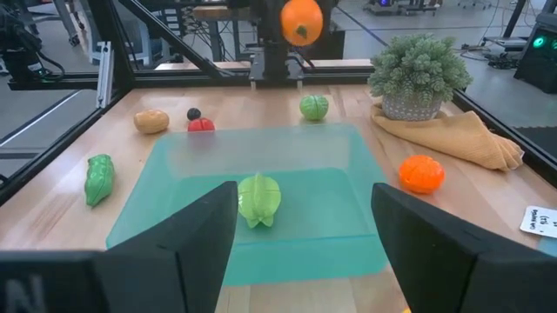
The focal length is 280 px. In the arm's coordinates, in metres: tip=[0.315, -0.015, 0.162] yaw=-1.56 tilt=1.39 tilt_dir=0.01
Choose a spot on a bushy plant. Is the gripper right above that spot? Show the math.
Bushy plant: at (420, 74)
Going straight down, the gripper lands: below the picture
Error right in the picture ≈ 0.196 m
Error up in the picture ≈ 0.324 m
Picture right, in the arm's axes = (cos(yaw), sin(yaw)) = (cos(-1.56), sin(-1.56)) = (0.011, -1.000)
Picture up, in the arm's axes = (-sin(yaw), cos(yaw)) = (1.000, 0.011)
Move = error right · picture right + error up · picture up = 0.196 · (0.011, -1.000) + 0.324 · (1.000, 0.011) = (0.326, -0.192) m
Target = tip + move = (0.315, -0.015) + (0.326, -0.192) = (0.641, -0.207) m
Distance to move = √(0.326² + (-0.192)²) = 0.378 m
Lined up (within 0.02 m)? 0.378 ≥ 0.02, so no
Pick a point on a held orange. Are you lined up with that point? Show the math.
Held orange: at (303, 20)
Going straight down, the gripper lands: below the picture
Error right in the picture ≈ 0.020 m
Error up in the picture ≈ 0.285 m
Picture right, in the arm's axes = (cos(yaw), sin(yaw)) = (cos(-1.56), sin(-1.56)) = (0.011, -1.000)
Picture up, in the arm's axes = (-sin(yaw), cos(yaw)) = (1.000, 0.011)
Move = error right · picture right + error up · picture up = 0.020 · (0.011, -1.000) + 0.285 · (1.000, 0.011) = (0.285, -0.017) m
Target = tip + move = (0.315, -0.015) + (0.285, -0.017) = (0.600, -0.032) m
Distance to move = √(0.285² + (-0.017)²) = 0.286 m
Lined up (within 0.02 m)? 0.286 ≥ 0.02, so no
